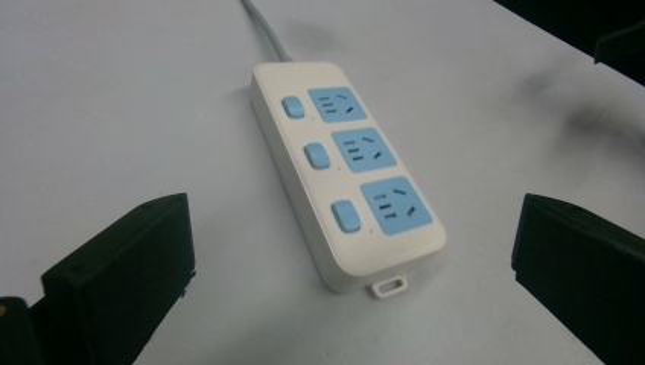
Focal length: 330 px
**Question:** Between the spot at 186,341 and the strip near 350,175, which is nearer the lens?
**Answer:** the spot at 186,341

